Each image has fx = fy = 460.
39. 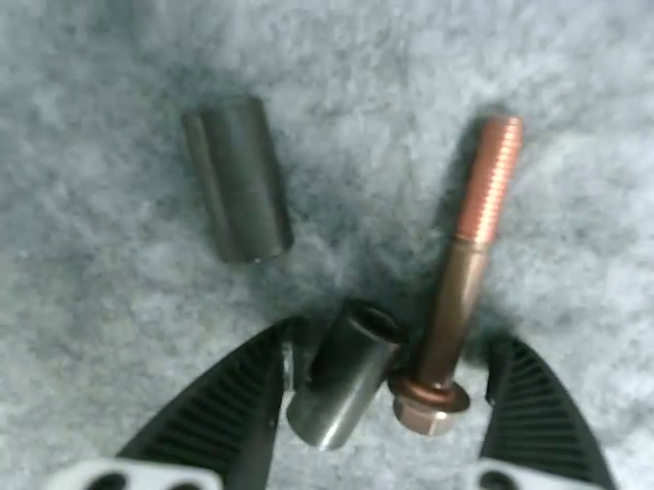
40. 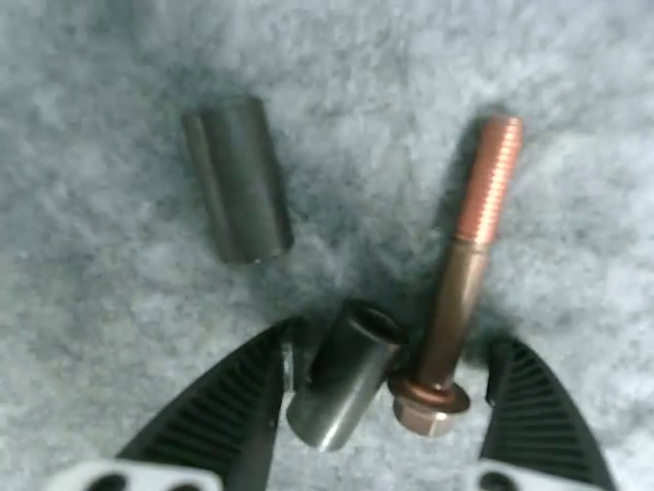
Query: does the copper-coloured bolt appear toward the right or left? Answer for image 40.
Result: Right
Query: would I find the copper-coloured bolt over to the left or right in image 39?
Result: Right
